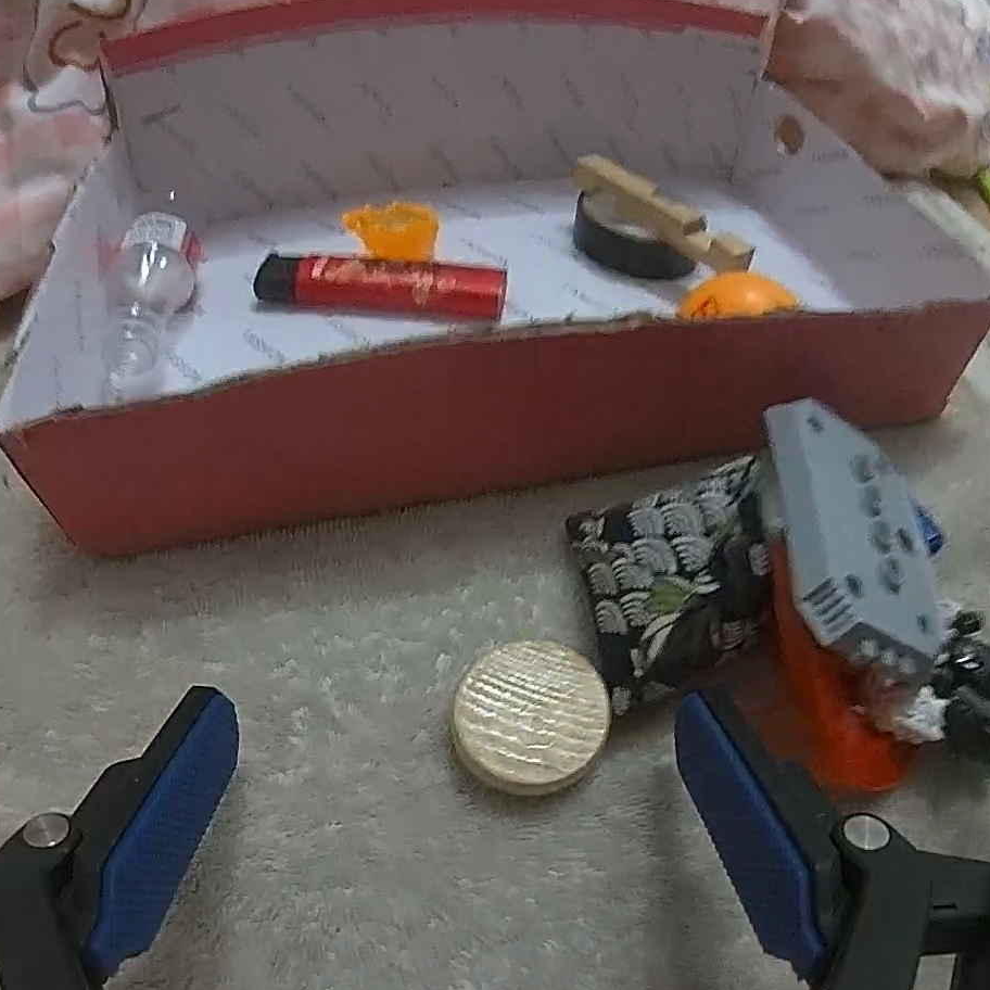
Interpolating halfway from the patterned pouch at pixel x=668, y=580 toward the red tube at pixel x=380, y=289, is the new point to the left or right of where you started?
Left
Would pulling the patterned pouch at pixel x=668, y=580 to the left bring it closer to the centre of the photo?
Yes
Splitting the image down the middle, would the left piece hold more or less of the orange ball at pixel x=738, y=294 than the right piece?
Less
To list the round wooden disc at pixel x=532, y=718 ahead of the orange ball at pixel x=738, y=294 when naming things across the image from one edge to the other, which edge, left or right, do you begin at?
Left
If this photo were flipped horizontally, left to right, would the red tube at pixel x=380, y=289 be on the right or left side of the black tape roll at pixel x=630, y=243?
Right
